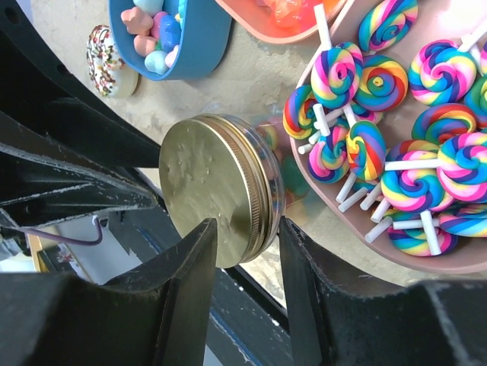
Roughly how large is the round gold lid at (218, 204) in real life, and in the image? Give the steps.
Actual size ~ 7.9 cm
Opposite edges: (194, 117), (235, 265)
Size in the image = sqrt((235 - 194)**2 + (265 - 117)**2) = 154 px
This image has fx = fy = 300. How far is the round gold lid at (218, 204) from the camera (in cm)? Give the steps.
Distance from the camera = focal length * actual size / size in the image = 300 * 7.9 / 154 = 15.4 cm
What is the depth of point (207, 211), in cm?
16.0
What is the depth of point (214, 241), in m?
0.136
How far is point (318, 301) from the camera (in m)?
0.068
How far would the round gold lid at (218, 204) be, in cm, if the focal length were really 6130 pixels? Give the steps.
Distance from the camera = focal length * actual size / size in the image = 6130 * 7.9 / 154 = 314.5 cm
